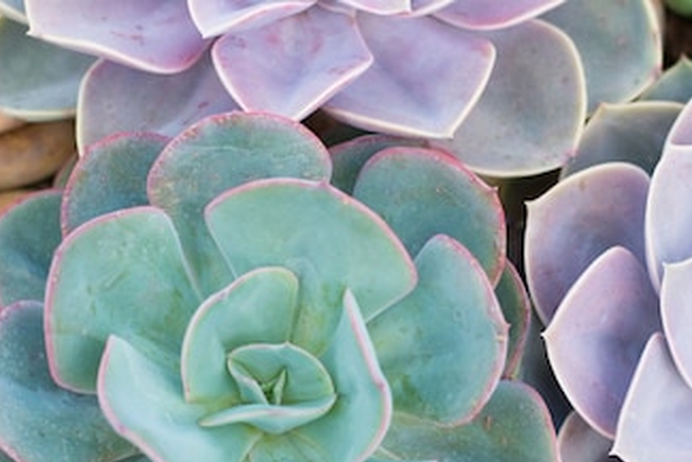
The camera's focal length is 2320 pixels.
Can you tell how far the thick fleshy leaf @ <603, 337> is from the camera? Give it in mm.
Approximately 485 mm.
